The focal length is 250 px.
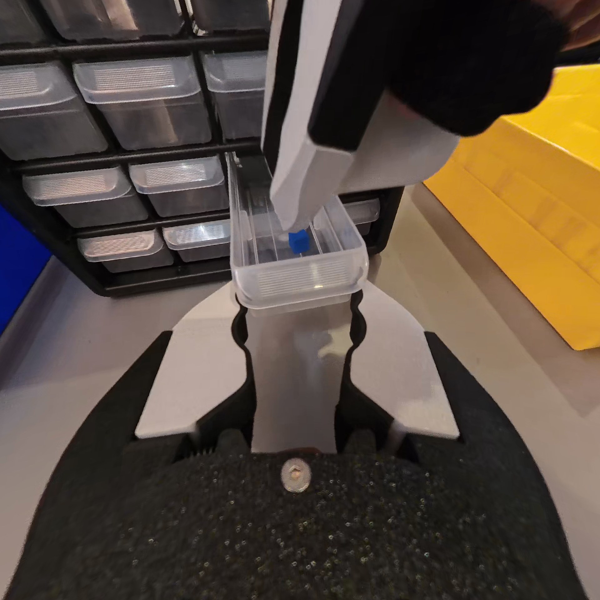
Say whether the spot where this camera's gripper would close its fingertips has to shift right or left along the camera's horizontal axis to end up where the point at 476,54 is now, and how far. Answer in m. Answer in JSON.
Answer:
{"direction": "right", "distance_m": 0.036}

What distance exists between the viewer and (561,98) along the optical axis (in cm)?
29.6

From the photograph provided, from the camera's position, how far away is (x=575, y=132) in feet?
1.03

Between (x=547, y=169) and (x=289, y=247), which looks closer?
(x=289, y=247)

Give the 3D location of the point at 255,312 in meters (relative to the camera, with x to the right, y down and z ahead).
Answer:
(-0.019, 0.006, 0.110)

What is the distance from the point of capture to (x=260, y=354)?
19.2cm

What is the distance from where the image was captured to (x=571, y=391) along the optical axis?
170 mm

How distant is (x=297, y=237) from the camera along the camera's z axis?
14.8 cm

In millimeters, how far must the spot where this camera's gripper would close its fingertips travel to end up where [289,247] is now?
23

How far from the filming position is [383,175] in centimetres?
8.9

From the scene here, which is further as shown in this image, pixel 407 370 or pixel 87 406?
pixel 87 406

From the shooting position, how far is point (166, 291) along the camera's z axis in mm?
232

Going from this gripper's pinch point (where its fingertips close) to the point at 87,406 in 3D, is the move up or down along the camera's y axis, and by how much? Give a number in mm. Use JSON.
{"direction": "down", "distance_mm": 82}

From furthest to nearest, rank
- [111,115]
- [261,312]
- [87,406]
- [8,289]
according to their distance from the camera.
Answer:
[8,289]
[87,406]
[111,115]
[261,312]

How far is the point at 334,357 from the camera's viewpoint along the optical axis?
0.19 m

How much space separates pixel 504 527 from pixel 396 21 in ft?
0.30

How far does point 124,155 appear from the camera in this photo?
15.0 cm

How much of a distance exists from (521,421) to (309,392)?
135mm

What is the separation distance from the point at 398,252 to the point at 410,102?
0.21m

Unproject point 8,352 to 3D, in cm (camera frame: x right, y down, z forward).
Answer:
(-22.9, 4.1, 19.8)

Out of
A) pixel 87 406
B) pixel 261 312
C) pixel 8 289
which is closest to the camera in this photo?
pixel 261 312

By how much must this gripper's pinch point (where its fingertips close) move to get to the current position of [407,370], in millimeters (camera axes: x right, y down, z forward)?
(34, 31, -68)

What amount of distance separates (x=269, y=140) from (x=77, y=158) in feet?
0.40

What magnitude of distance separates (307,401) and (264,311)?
9.1 cm

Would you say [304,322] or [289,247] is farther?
[304,322]

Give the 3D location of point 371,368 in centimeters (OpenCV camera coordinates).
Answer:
(2.2, 2.1, 7.6)

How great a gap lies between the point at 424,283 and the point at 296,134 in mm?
200
